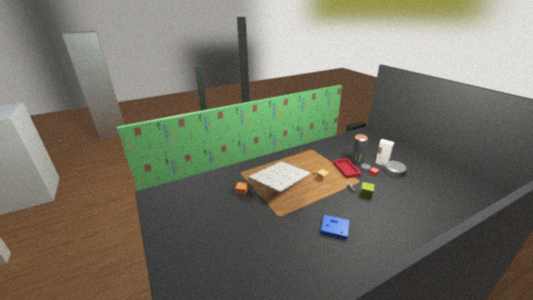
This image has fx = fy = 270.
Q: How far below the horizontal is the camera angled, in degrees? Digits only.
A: 30
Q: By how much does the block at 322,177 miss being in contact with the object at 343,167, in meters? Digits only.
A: 0.071
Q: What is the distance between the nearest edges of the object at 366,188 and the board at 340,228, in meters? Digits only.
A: 0.156
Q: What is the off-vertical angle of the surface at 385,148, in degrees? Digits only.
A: 0
